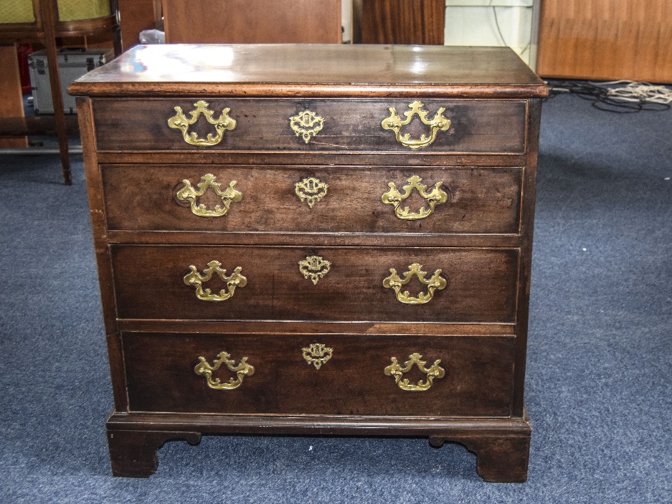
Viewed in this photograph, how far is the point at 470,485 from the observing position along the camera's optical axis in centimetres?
174

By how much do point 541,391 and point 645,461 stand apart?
33 cm

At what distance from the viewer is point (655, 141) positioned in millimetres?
4077

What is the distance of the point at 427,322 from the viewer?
1.66m

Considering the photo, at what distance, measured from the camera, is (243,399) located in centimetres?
173

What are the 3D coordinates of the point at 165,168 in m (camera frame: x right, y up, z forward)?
(-0.31, 0.15, 1.56)

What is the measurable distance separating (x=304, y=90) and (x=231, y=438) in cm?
82

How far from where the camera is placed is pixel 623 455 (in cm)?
182

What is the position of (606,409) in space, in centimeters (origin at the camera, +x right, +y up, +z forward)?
(62, -36, 199)

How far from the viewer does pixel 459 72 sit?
159 centimetres

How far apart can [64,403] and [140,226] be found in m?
0.65

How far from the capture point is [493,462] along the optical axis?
174 centimetres

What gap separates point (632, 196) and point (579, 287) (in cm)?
92

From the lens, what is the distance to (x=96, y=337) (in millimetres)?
2332

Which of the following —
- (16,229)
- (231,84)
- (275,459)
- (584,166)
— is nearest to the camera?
(231,84)

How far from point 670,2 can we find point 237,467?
4377 mm

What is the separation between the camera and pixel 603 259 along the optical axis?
2.80m

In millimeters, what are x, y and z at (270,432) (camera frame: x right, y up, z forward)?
(-132, -365, 1736)

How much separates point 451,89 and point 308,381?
0.64 meters

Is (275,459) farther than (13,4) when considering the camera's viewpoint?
No

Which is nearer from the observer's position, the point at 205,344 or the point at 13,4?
the point at 205,344

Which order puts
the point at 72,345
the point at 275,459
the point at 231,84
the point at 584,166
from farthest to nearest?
the point at 584,166 → the point at 72,345 → the point at 275,459 → the point at 231,84

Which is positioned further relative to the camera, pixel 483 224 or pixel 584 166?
pixel 584 166
